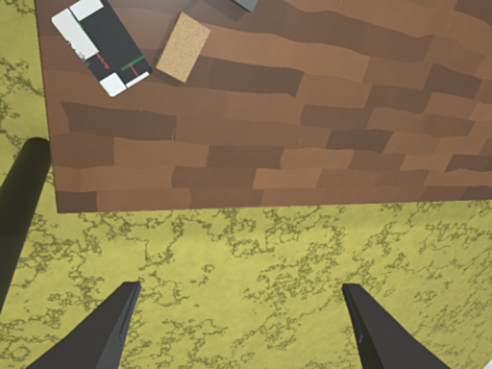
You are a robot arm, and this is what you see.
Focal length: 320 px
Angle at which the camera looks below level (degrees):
52
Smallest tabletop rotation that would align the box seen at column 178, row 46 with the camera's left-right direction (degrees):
57
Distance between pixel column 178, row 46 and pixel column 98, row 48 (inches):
3
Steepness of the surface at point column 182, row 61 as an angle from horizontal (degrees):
0
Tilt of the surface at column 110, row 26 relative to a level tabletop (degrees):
0
